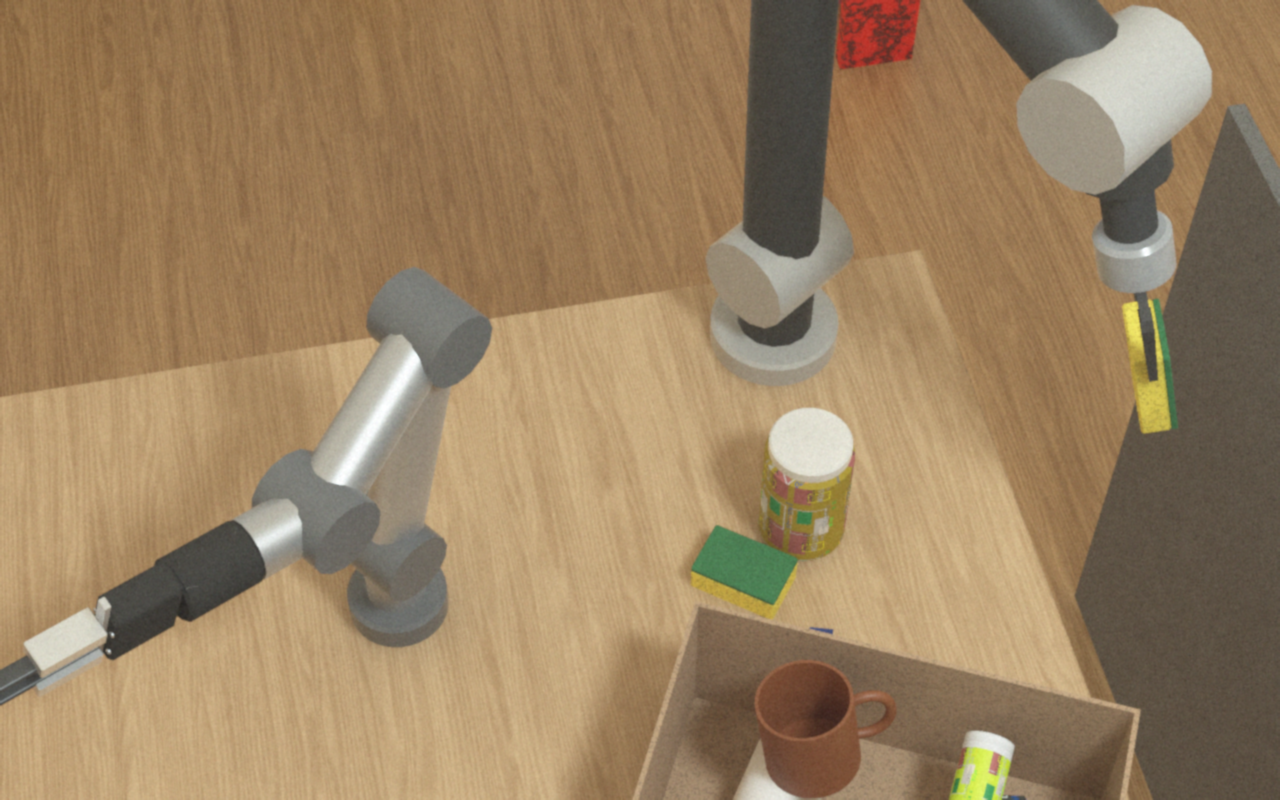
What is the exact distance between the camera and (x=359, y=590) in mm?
2090

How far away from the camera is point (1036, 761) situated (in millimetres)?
1971

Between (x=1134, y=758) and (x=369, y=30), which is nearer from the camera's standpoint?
(x=1134, y=758)

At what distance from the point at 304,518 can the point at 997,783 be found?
0.643 metres

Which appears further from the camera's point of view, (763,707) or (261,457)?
(261,457)

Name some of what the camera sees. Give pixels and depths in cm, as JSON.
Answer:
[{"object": "jar", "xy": [806, 483], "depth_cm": 204.3}]

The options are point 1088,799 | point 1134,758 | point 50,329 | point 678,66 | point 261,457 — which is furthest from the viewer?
point 678,66

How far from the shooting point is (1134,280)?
5.812 feet

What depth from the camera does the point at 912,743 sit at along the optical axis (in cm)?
200.9

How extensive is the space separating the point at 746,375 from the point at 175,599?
2.515 ft

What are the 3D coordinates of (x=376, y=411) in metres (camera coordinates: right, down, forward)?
(-0.222, 0.010, 1.811)

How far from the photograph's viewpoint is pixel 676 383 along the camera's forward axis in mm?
2286

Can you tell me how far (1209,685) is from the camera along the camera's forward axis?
2665mm

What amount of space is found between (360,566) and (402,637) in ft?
0.334

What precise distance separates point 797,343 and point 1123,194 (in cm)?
62.2

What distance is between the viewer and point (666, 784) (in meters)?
1.991

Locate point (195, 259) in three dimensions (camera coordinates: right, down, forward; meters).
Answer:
(-0.730, -0.231, 3.524)

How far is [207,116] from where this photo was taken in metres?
3.718
